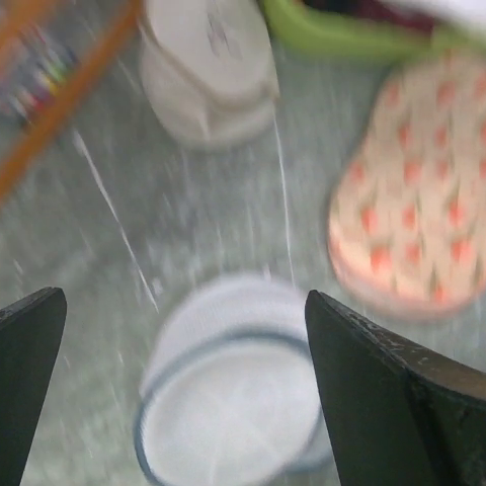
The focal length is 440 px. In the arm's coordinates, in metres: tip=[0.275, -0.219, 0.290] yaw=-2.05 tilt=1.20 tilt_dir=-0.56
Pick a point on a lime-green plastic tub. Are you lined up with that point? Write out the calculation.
Lime-green plastic tub: at (324, 34)
Where the gripper would land if it went straight down: (138, 350)
Error right in the image ≈ 0.170 m
Error up in the image ≈ 0.316 m
Image right, in the arm's axes = (cos(yaw), sin(yaw)) = (cos(-2.05), sin(-2.05)) = (-0.461, -0.887)
Image up, in the arm's axes = (-sin(yaw), cos(yaw)) = (0.887, -0.461)
Move = error right × image right + error up × image up = 0.170 × (-0.461, -0.887) + 0.316 × (0.887, -0.461) = (0.202, -0.296) m
Target = tip + move = (0.275, -0.219) + (0.202, -0.296) = (0.477, -0.515) m
Distance to move = √(0.202² + (-0.296)²) = 0.358 m
Lined up (within 0.02 m)? 0.358 ≥ 0.02, so no
